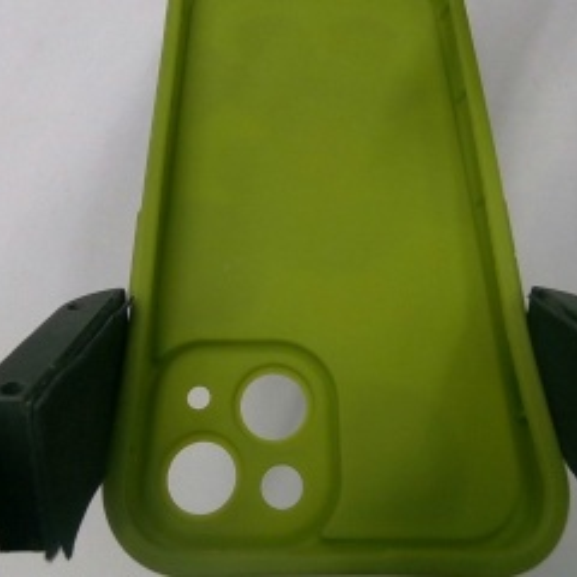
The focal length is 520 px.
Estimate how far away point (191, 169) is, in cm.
10.7
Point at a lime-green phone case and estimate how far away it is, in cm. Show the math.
Pixel: (323, 275)
Edge pixels: (133, 287), (518, 287)
Size in pixels = 518 - 133 = 385 px
Real size ≈ 6.7 cm
Distance from the camera = focal length · real size / size in pixels = 520 · 6.7 / 385 = 9.0 cm
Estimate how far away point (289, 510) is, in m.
0.081
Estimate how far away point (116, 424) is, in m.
0.083
